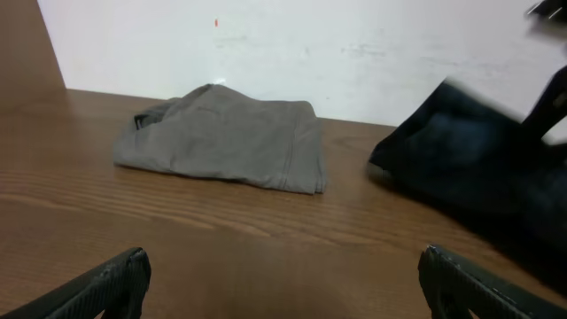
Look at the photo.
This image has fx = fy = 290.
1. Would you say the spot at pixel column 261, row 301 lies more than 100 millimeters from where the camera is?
Yes.
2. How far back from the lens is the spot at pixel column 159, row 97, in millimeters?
614 millimeters.
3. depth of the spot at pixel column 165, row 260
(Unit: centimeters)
28.5 centimeters.
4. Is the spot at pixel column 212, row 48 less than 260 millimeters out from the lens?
No.
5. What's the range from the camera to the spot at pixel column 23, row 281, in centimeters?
25.4 centimeters.
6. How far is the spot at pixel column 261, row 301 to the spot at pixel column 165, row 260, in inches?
4.2 inches.
